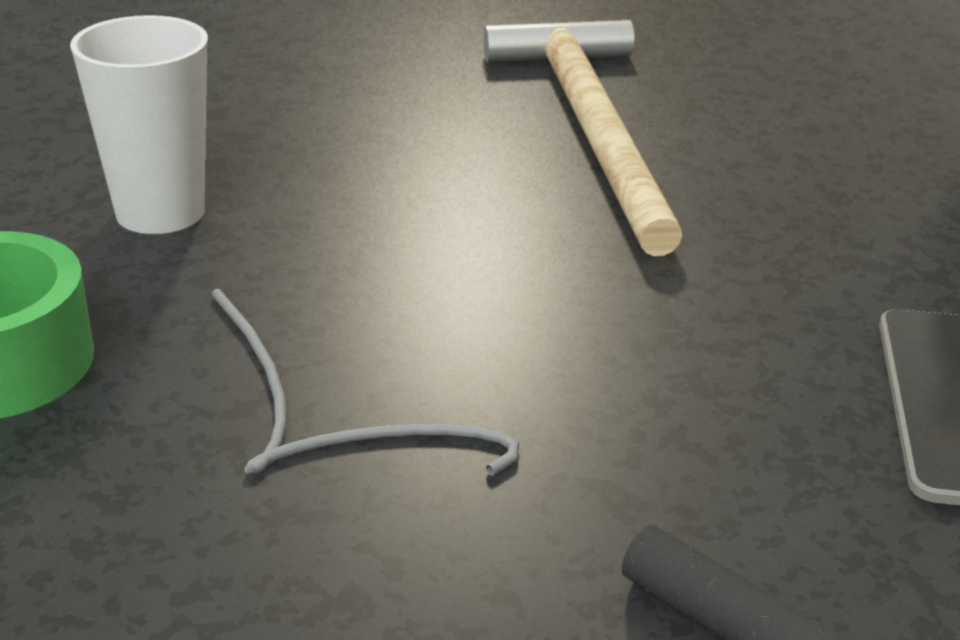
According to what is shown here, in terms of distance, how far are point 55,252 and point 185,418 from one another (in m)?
0.114

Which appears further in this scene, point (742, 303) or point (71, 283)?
point (742, 303)

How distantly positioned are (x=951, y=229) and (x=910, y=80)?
0.227 metres

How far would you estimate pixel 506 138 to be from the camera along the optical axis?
0.921 metres

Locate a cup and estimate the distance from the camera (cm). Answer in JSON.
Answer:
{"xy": [148, 116], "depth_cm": 75.6}

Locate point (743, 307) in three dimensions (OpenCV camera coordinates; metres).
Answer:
(0.144, -0.007, 0.752)

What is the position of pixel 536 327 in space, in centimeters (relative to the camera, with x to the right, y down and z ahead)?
(3.0, 0.4, 73.1)

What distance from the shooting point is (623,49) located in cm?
103.0

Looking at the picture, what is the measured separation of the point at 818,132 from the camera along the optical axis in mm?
939

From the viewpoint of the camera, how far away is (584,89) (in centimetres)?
93.2

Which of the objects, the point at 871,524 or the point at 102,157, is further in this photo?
the point at 102,157

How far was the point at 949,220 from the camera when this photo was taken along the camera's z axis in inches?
33.05

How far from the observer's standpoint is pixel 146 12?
1.099 metres

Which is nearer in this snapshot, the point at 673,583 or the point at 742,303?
the point at 673,583

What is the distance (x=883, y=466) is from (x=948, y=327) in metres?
0.122

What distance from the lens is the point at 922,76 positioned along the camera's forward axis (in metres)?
1.024

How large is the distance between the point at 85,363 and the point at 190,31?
216 mm

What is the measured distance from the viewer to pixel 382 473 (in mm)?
628
